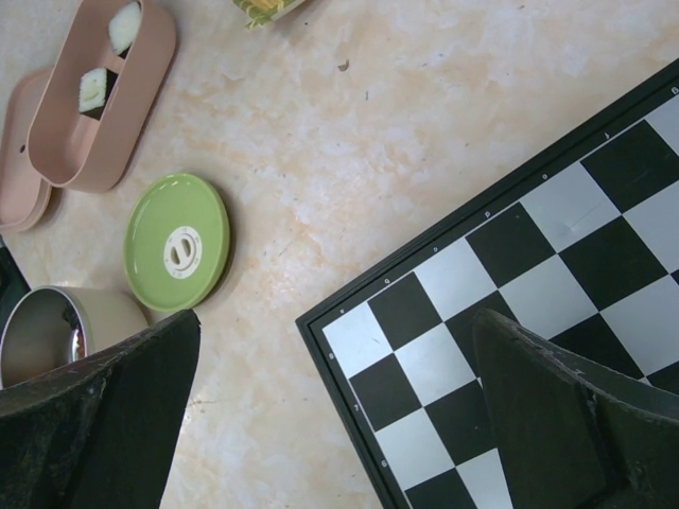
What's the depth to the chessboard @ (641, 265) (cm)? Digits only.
22.0
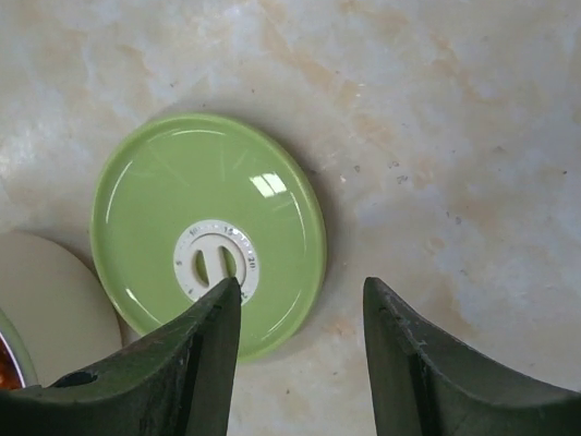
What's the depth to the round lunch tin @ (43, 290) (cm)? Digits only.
21.6
